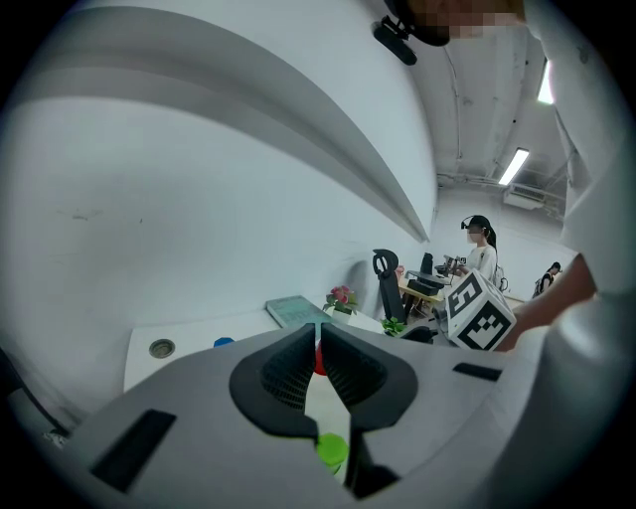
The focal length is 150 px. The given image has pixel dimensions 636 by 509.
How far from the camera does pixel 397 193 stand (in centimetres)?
99.2

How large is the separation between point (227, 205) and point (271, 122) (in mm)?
299

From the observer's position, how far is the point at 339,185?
0.672 metres

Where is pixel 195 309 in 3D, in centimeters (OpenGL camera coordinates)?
(-36.1, -17.0, -35.6)

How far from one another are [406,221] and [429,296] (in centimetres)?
101.4

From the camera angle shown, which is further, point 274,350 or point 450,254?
point 450,254

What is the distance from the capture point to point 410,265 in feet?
9.001

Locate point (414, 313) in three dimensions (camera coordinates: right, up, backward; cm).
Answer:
(187.8, -118.0, -247.4)

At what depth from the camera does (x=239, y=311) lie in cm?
46.7

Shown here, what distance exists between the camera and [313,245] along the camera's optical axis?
2.131ft

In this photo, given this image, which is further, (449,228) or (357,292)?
(449,228)

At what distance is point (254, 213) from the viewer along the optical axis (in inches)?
17.03

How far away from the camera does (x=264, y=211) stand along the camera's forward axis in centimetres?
45.3

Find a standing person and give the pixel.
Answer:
(484, 261)

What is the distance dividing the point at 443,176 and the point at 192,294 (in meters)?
5.042

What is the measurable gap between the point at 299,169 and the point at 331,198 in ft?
0.682

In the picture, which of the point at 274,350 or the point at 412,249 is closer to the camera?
the point at 274,350

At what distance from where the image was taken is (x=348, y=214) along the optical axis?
0.776m

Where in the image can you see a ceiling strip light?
(514, 166)
